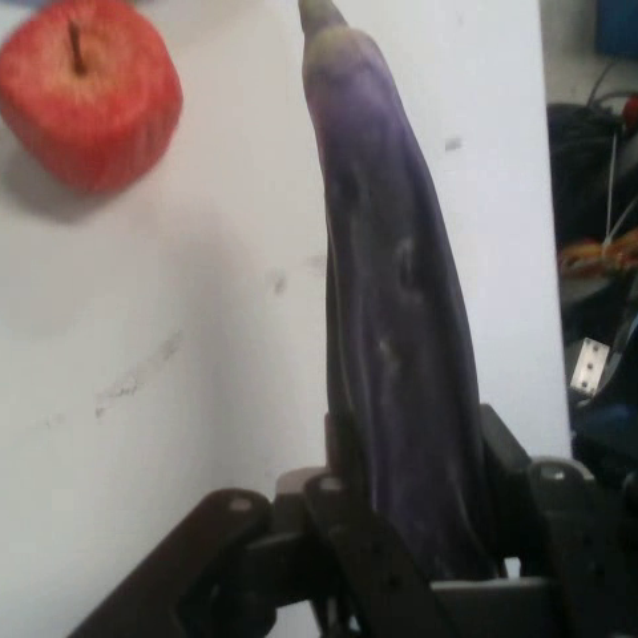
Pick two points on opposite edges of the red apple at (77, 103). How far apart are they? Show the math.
Physical span ≈ 6.8 cm
Edges: (23, 144), (162, 39)
Apparent span = √((162 - 23)² + (144 - 39)²) = 174 px
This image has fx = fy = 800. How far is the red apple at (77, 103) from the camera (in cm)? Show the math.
Distance = focal length · physical span / apparent span = 800 · 6.8 / 174 = 31.3 cm
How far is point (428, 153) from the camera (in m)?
0.38
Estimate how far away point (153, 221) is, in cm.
35.8
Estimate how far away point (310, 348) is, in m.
0.35
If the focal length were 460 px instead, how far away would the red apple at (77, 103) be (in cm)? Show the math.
Distance = focal length · physical span / apparent span = 460 · 6.8 / 174 = 18.0 cm
